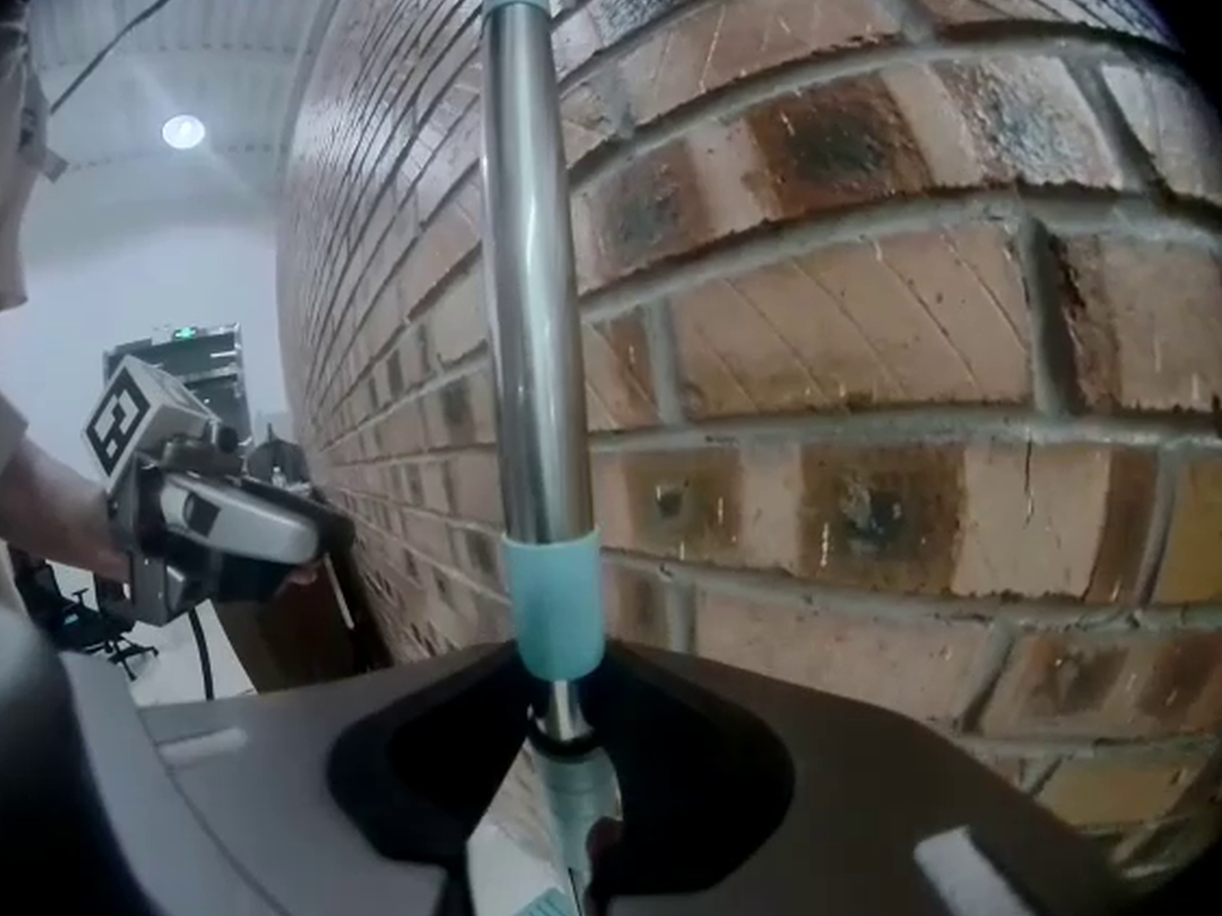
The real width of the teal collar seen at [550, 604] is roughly 24 millimeters.
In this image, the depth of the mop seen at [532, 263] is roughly 67 millimeters.
